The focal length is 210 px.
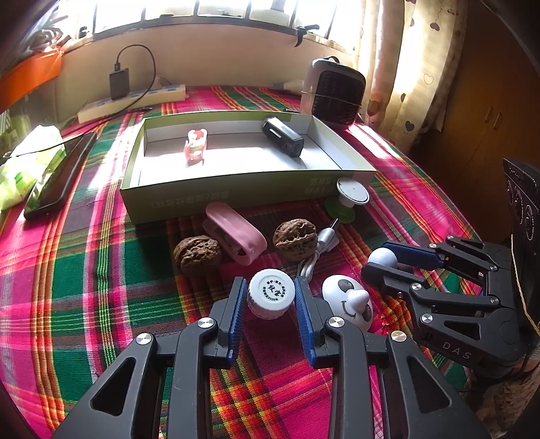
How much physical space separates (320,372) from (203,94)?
1.756 feet

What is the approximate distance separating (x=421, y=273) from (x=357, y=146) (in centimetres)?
25.8

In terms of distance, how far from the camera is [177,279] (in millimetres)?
125

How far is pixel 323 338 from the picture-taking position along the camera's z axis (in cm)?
7.2

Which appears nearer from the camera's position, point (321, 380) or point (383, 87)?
point (321, 380)

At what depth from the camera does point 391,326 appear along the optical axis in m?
0.126

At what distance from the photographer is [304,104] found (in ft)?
1.067

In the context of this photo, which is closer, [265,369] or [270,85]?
[265,369]

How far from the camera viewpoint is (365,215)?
0.205 metres

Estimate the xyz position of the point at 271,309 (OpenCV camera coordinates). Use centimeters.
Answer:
(0.1, 4.3, 10.7)

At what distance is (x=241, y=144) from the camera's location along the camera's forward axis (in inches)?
9.63

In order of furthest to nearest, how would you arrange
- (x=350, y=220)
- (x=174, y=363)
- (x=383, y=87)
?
(x=383, y=87), (x=350, y=220), (x=174, y=363)

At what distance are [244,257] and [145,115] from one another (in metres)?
0.335

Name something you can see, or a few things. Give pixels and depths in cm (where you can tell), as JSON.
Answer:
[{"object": "pink toy", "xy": [195, 146], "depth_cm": 20.0}, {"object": "pink clip", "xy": [236, 232], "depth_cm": 13.0}, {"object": "phone", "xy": [58, 176]}, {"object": "open cardboard box", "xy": [189, 199], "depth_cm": 14.4}, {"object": "printed cap", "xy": [270, 296], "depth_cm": 11.1}]

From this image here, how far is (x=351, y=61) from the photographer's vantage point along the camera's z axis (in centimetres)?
52.2

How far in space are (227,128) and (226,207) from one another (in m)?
0.165

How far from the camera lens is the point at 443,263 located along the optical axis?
0.126 metres

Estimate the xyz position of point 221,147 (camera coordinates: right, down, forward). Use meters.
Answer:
(-0.059, -0.099, 0.232)
